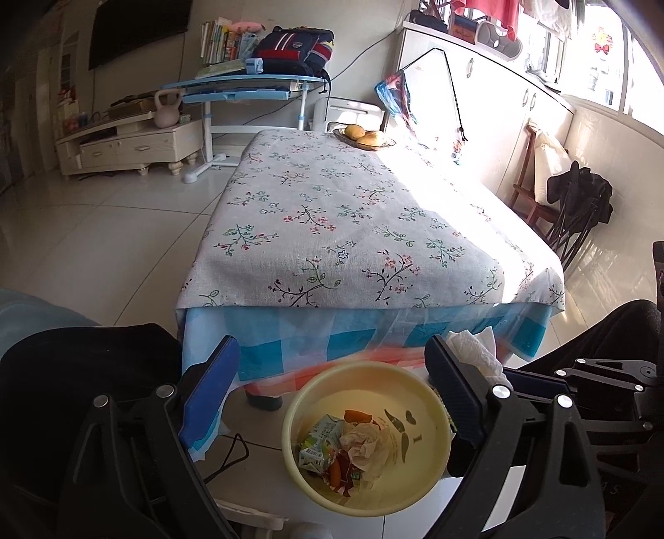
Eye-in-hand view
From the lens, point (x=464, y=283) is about 23.9 centimeters away.
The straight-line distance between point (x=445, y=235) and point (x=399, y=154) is 33.9 centimeters.
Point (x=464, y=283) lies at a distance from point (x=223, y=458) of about 52.6 centimeters.
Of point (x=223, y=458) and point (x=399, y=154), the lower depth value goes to point (x=223, y=458).
